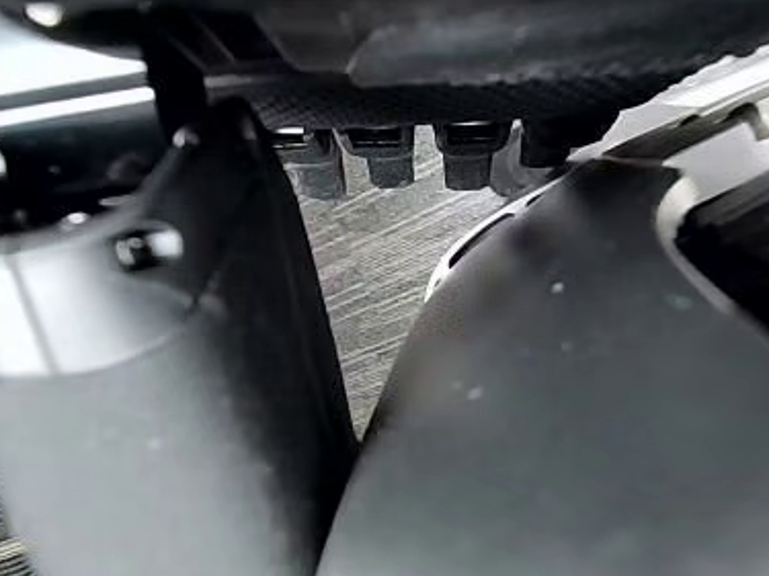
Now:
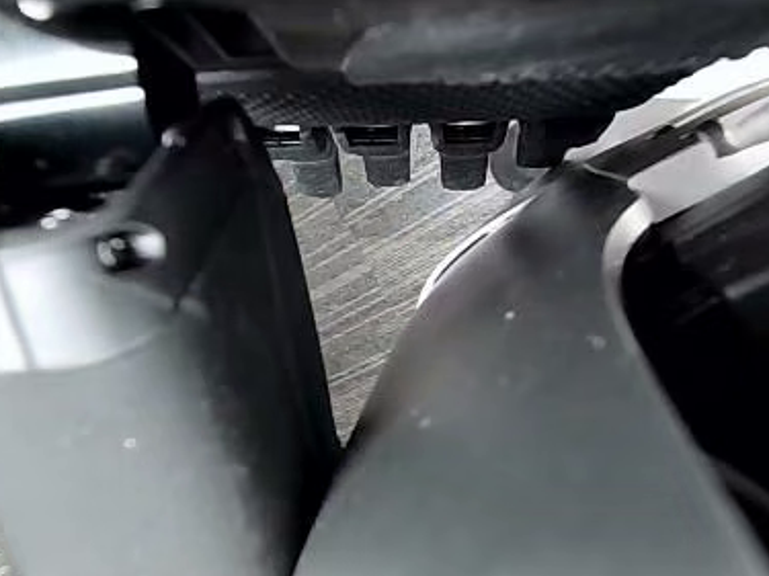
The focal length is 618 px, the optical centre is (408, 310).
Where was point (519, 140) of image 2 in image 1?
on the gripper
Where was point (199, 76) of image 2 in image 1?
on the gripper
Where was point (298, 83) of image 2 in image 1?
on the gripper
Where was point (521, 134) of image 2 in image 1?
on the gripper
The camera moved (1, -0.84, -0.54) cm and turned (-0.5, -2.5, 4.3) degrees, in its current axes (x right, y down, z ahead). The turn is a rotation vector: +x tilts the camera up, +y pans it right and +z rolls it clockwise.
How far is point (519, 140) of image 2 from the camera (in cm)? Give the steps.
Same point in image 1: it moves with the camera, so can't triangulate
Depth ≈ 11.9 cm
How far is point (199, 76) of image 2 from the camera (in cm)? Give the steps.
Same point in image 1: it moves with the camera, so can't triangulate
Depth ≈ 6.5 cm
